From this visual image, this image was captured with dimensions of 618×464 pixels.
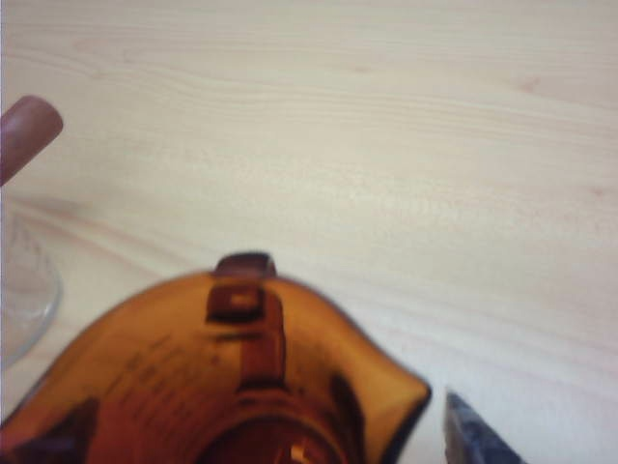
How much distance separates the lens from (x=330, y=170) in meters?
0.200

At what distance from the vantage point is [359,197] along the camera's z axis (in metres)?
0.187

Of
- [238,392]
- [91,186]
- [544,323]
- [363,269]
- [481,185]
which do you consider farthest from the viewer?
[91,186]

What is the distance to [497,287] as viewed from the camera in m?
0.151

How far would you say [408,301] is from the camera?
15.0 cm

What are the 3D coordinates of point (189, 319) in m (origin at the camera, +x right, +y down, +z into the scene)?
(-0.026, 0.018, 0.091)

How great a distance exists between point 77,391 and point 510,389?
4.38 inches

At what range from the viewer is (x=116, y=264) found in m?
0.172

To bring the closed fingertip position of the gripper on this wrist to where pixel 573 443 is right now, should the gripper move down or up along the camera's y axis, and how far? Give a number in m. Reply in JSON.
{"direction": "down", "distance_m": 0.019}

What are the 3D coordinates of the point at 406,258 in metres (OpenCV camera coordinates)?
(0.034, 0.010, 0.162)

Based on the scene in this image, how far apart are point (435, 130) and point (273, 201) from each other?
3.47 inches

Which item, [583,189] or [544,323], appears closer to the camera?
[544,323]

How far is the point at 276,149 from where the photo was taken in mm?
215

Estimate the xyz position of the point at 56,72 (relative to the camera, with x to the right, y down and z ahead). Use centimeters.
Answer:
(-17.1, -10.5, 29.3)

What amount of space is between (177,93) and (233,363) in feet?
0.668

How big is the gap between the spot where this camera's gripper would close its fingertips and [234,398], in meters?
0.022

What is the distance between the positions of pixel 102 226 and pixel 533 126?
0.660 ft

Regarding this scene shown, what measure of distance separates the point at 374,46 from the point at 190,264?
19.0cm

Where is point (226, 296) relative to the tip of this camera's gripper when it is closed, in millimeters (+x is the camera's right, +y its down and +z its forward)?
(-9, -24, -5)

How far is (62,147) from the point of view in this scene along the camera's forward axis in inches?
9.10

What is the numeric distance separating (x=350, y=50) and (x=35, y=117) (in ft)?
0.604

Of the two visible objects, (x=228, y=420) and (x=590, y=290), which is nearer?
(x=228, y=420)

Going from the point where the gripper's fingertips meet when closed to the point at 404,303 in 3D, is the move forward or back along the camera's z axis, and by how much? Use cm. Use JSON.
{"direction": "forward", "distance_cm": 5.4}

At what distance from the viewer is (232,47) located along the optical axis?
296 mm

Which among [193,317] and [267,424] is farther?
[267,424]

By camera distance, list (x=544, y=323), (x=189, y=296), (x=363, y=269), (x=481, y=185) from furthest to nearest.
(x=481, y=185)
(x=363, y=269)
(x=544, y=323)
(x=189, y=296)

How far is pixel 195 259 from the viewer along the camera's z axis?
0.561 feet
